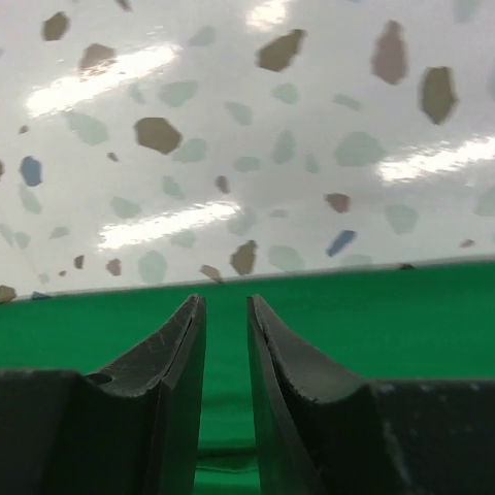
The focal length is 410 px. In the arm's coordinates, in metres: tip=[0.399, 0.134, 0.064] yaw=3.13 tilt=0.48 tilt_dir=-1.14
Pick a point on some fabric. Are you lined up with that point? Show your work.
Fabric: pixel (455, 320)
Spot straight below the gripper: (249, 245)
Offset right in the image ≈ 0.099 m
Offset up in the image ≈ -0.029 m
Image right, in the arm's axes = (cos(yaw), sin(yaw)) = (cos(3.13), sin(3.13)) = (-1.000, 0.012)
Image up, in the arm's axes = (-sin(yaw), cos(yaw)) = (-0.012, -1.000)
Move = offset right × image right + offset up × image up = 0.099 × (-1.000, 0.012) + (-0.029) × (-0.012, -1.000) = (-0.099, 0.030) m
Goal = tip + move = (0.399, 0.134) + (-0.099, 0.030) = (0.300, 0.164) m
Length of the move = √((-0.099)² + 0.030²) = 0.103 m
Lined up (within 0.02 m)? 0.103 ≥ 0.02, so no
